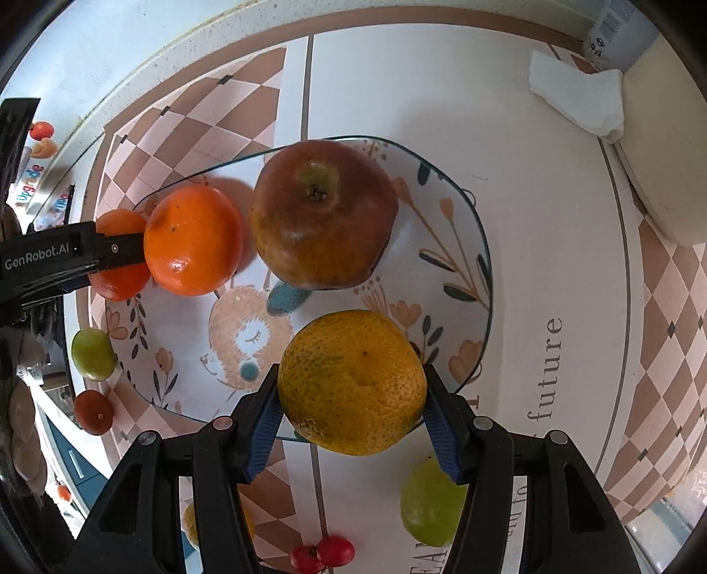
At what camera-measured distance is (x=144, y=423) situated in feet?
0.642

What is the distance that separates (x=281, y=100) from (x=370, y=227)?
0.494 feet

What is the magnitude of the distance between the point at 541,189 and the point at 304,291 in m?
0.159

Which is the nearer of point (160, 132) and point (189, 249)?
point (189, 249)

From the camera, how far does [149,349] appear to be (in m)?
0.173

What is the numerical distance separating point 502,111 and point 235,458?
0.751 ft

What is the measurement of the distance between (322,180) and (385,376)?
0.069 metres

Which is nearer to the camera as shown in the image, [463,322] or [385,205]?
[385,205]

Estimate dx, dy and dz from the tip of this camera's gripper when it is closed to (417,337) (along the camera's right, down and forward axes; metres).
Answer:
(0.032, -0.017, 0.007)

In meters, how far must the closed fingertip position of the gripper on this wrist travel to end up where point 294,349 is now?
0.044

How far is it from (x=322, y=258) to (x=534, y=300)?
0.123 m

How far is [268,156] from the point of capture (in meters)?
0.133

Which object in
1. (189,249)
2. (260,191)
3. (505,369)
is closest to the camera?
(260,191)

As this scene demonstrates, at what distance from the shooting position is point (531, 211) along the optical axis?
0.131m

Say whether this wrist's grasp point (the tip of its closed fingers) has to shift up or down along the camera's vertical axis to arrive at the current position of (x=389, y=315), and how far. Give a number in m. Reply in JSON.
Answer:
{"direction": "up", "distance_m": 0.028}

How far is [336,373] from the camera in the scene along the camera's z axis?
0.083 meters

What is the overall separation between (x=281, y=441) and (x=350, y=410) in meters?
0.115

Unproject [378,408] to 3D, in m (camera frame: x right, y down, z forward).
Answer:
(0.008, 0.034, 0.081)

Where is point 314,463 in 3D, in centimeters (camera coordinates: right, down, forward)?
(-2.5, 11.1, 16.0)

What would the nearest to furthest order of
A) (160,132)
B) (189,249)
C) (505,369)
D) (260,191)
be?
(260,191) → (189,249) → (505,369) → (160,132)

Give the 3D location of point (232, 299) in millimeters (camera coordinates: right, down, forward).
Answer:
(-75, 0, 159)

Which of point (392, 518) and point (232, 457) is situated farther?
point (392, 518)

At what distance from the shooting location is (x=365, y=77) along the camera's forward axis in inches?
5.80

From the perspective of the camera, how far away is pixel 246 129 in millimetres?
165

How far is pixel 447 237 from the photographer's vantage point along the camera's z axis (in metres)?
0.124

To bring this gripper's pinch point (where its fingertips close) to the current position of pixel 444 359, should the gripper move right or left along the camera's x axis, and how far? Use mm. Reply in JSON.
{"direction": "right", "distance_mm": 44}

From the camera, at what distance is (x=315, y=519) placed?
16.2 centimetres
